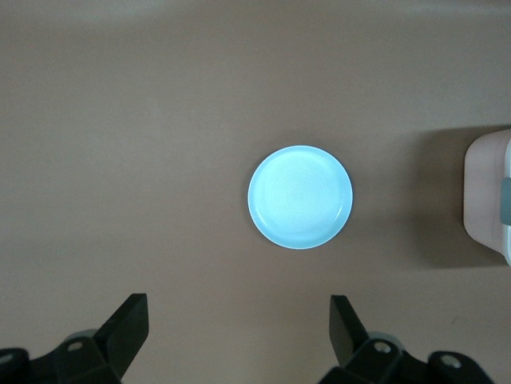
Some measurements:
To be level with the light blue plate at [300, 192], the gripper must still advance 40.3 centimeters.
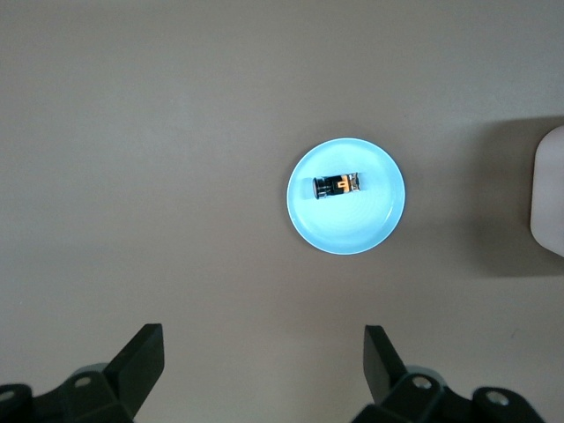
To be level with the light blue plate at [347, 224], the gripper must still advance 40.1 centimeters.
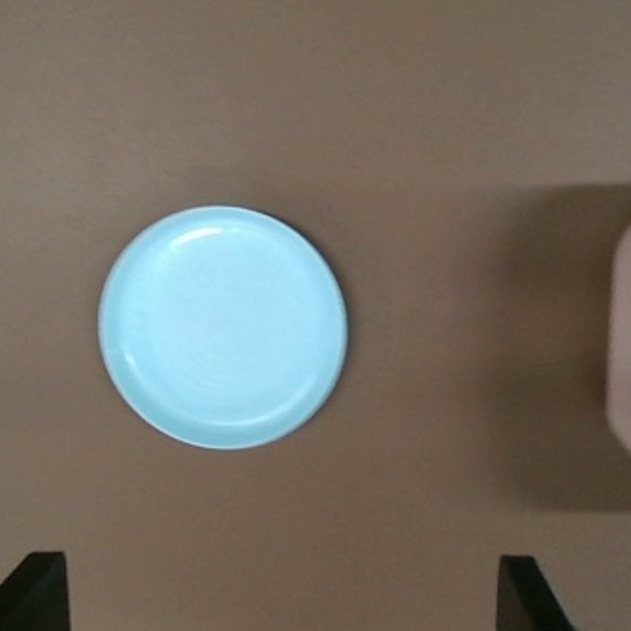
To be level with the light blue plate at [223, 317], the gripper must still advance 40.4 centimeters.
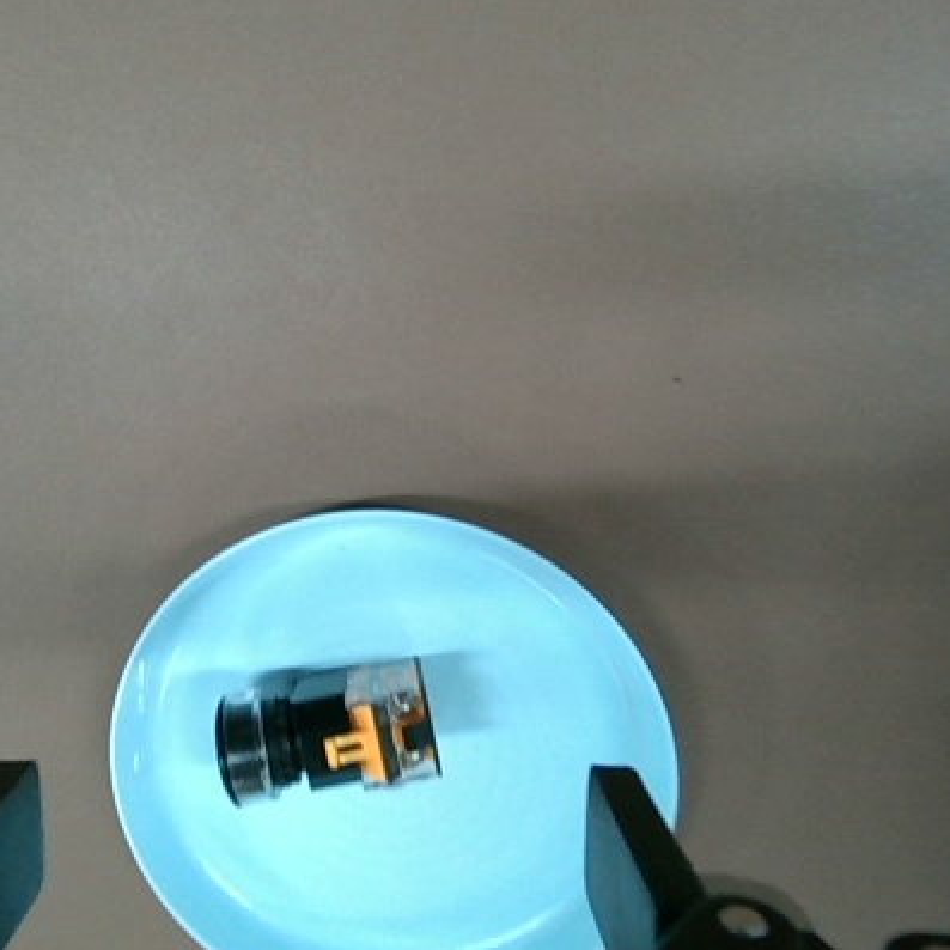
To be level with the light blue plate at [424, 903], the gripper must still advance 15.2 centimeters.
